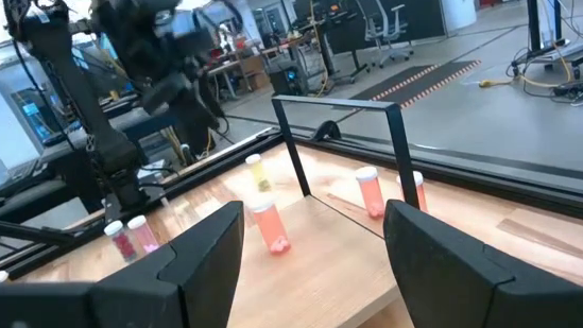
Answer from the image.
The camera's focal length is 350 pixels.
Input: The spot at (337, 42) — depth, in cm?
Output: 508.6 cm
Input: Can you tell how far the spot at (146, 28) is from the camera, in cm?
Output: 41.2 cm
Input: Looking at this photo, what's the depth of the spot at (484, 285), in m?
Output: 0.061 m
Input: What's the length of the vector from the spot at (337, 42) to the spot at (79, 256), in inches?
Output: 196.6 in
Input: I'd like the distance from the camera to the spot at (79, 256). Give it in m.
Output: 0.632 m
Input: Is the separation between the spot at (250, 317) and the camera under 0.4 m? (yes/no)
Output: yes
